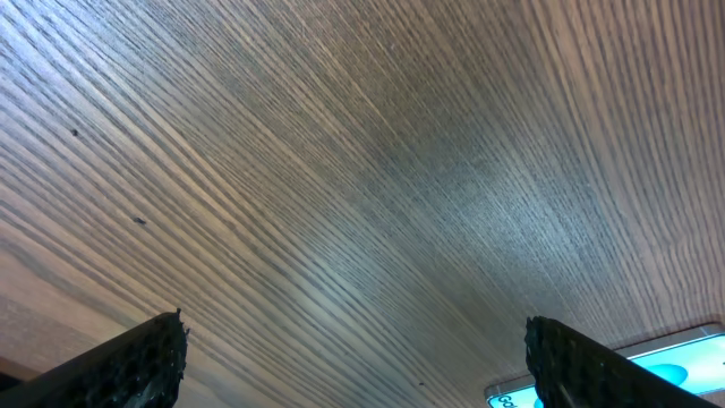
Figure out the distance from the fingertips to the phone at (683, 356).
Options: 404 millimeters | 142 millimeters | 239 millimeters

239 millimeters

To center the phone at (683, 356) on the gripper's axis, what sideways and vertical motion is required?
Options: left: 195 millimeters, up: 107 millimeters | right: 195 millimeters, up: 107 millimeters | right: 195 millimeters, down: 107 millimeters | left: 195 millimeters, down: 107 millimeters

right: 195 millimeters, down: 107 millimeters

